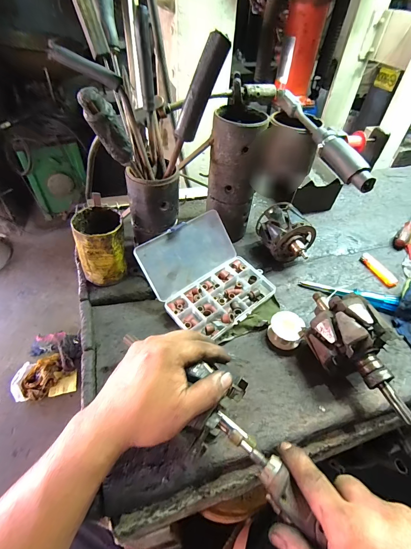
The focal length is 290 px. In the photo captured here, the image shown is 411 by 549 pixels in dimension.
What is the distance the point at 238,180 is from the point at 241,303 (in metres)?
0.211

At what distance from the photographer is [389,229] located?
66.5cm

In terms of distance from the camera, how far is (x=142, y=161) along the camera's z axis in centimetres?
43.7

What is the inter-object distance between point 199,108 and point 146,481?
44.9cm

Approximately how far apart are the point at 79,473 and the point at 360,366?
0.346 m

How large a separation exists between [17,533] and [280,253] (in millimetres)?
502

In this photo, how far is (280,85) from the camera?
0.859m

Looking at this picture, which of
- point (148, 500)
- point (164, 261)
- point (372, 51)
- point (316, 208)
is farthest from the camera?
point (372, 51)

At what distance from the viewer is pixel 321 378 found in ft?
1.376

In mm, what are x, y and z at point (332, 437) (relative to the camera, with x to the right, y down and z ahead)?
(173, 221, 389)

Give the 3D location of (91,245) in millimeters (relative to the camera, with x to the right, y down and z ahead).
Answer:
(-170, -44, 426)

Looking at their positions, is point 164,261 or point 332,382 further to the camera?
point 164,261

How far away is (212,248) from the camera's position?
52.6 centimetres

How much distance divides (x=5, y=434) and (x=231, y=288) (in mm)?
1048

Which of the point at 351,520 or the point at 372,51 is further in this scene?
the point at 372,51

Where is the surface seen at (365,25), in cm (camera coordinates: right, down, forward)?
(52.8, -82.3, 94.4)

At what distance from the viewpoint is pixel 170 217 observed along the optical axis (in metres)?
0.467

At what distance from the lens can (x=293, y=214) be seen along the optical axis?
1.733ft

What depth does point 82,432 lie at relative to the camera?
0.263 m

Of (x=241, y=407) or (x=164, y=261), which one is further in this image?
(x=164, y=261)

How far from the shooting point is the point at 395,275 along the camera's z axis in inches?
22.20

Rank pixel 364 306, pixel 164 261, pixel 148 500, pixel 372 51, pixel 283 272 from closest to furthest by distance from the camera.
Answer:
pixel 148 500 → pixel 364 306 → pixel 164 261 → pixel 283 272 → pixel 372 51

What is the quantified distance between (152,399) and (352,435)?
0.305 metres
